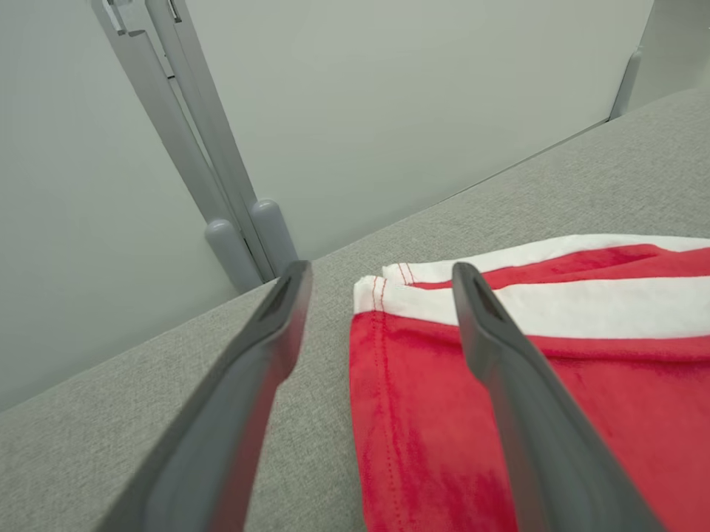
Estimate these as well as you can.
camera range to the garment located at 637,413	15cm
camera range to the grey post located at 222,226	50cm
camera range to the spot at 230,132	43cm
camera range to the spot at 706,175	26cm
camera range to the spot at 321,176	53cm
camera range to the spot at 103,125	37cm
